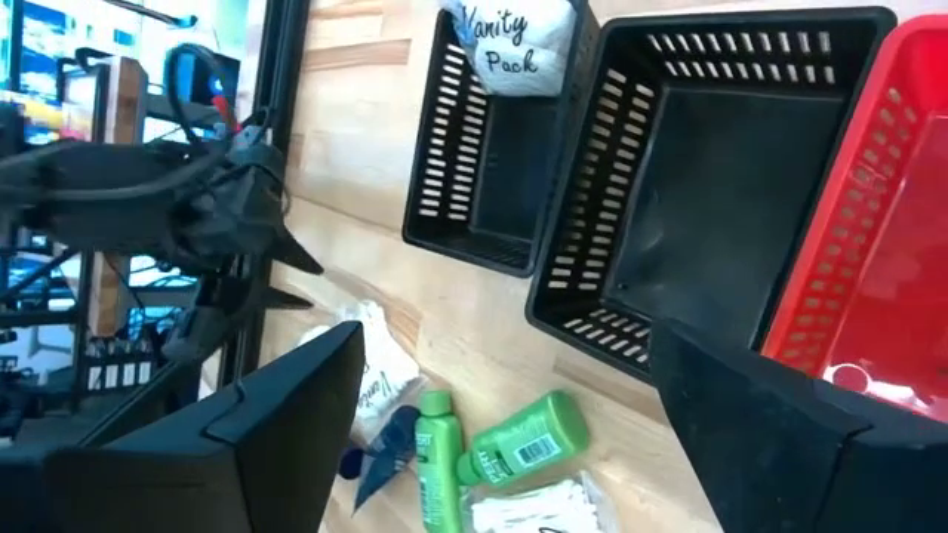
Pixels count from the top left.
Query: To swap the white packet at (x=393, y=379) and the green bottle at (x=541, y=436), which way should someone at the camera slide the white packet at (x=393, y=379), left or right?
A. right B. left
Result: A. right
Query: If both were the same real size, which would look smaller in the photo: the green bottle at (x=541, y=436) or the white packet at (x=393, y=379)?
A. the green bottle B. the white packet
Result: B. the white packet
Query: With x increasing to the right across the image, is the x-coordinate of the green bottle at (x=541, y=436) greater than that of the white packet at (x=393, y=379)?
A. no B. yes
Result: B. yes
